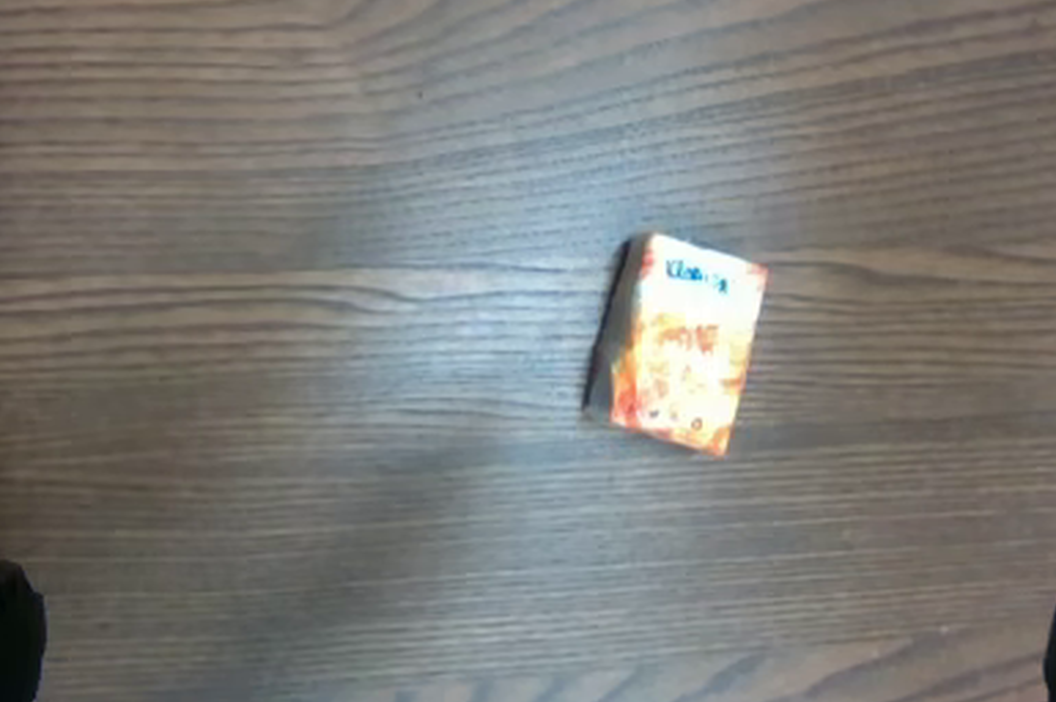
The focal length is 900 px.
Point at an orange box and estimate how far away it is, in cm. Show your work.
Position in the image: (681, 341)
Edge pixels: (649, 437), (699, 246)
Span in pixels = √((699 - 649)² + (437 - 246)²) = 197 px
Real span ≈ 7.5 cm
Depth = focal length × real span / span in pixels = 900 × 7.5 / 197 = 34.3 cm
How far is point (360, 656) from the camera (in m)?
0.338
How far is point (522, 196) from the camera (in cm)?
35.8
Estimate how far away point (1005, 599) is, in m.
0.378
